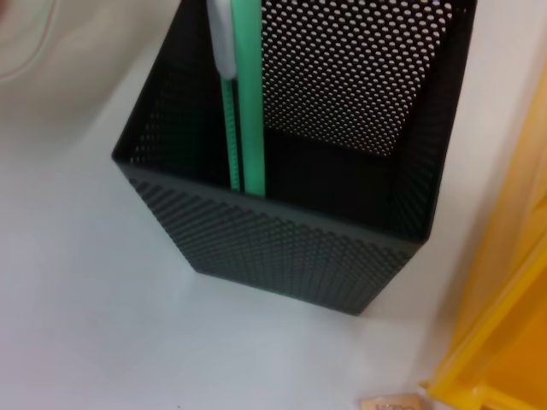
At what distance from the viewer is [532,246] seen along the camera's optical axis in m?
0.12

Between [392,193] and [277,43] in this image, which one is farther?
[392,193]

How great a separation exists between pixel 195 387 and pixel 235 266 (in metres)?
0.05

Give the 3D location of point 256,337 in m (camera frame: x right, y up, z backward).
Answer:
(-0.009, -0.053, -0.207)

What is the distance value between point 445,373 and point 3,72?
232 millimetres

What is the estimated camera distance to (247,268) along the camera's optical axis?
183 millimetres

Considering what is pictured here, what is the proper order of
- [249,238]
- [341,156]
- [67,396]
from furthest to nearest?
1. [341,156]
2. [67,396]
3. [249,238]

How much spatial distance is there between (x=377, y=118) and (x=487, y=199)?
0.07m

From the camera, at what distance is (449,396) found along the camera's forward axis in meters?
0.14

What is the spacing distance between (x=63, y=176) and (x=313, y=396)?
0.467 feet

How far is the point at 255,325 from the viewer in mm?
208

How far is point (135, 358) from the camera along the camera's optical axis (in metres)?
0.20

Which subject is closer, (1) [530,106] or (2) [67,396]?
(2) [67,396]

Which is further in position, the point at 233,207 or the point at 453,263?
the point at 453,263

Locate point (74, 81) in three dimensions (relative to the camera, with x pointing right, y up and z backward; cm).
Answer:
(-9.7, 5.9, -24.7)

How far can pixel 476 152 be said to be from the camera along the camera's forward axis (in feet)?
0.76

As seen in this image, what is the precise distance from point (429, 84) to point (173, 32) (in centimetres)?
8.3

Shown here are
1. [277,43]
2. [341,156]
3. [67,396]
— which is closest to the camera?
[277,43]

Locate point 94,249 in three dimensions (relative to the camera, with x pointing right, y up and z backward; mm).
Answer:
(-78, -18, -220)

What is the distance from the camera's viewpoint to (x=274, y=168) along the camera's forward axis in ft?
0.74

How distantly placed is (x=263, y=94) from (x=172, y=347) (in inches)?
4.19

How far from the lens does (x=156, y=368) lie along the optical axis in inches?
8.01

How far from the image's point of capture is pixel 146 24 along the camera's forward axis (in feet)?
0.84
